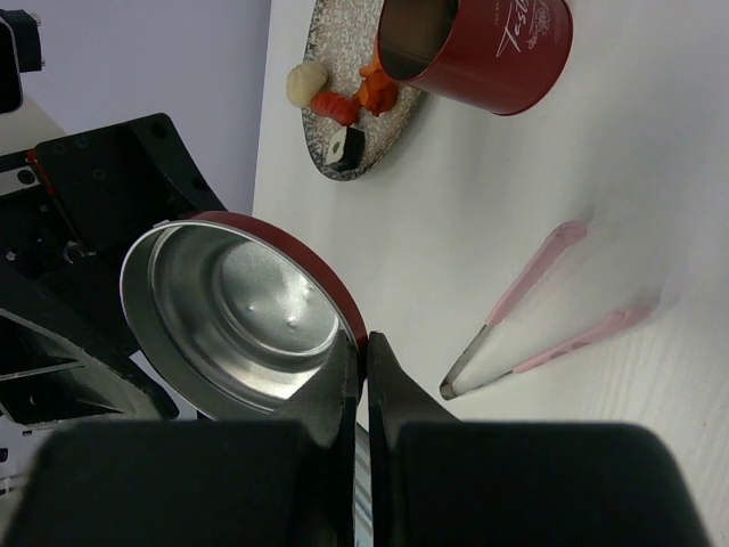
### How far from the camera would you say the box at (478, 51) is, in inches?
10.3

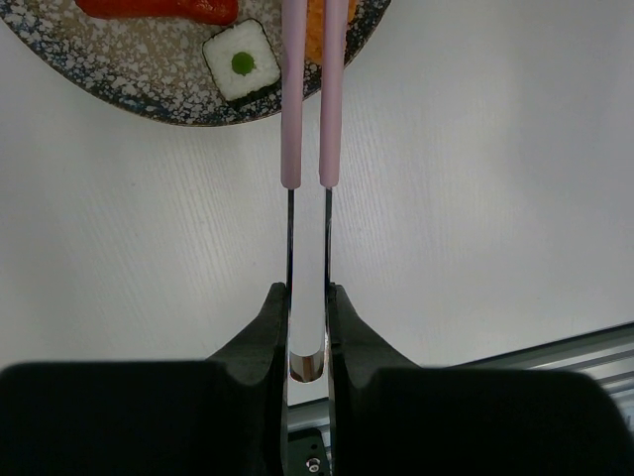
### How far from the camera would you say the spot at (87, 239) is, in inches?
11.7

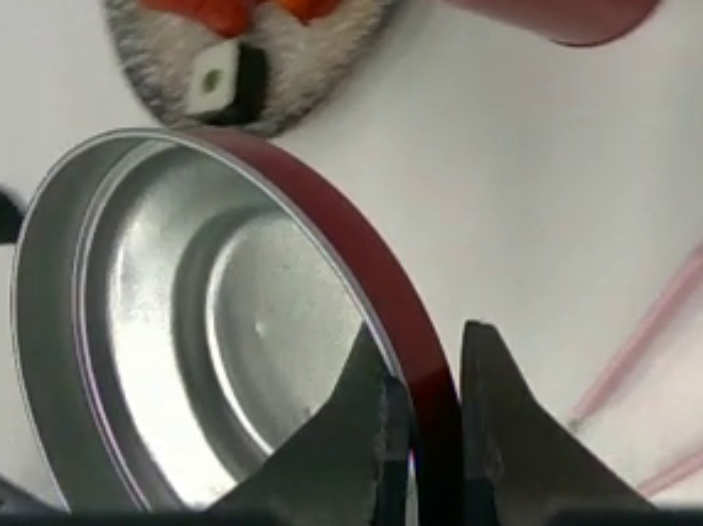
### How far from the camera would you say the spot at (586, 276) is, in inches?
16.0

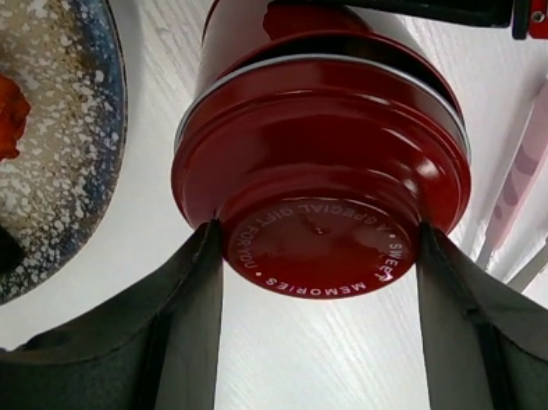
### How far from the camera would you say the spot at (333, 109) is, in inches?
4.9

